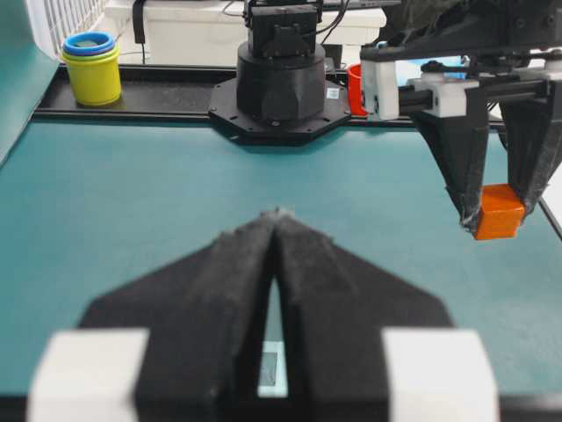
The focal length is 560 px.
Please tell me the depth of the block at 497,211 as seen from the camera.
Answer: About 317 mm
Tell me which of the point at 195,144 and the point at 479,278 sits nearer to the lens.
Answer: The point at 479,278
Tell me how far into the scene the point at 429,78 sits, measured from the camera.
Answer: About 310 mm
